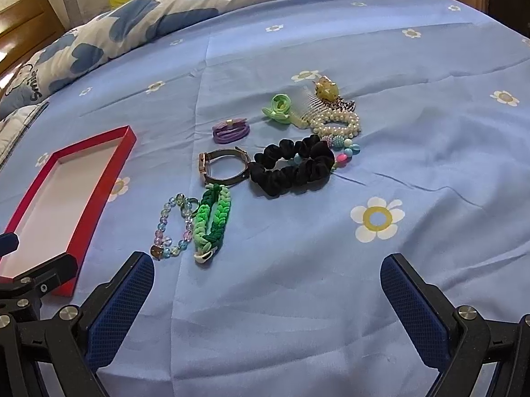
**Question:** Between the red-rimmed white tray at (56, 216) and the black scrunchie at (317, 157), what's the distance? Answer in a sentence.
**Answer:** Taking depth into account, the red-rimmed white tray at (56, 216) and the black scrunchie at (317, 157) are 0.38 m apart.

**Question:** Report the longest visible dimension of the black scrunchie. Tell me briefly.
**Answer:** Along its longest axis, the black scrunchie measures 0.09 m.

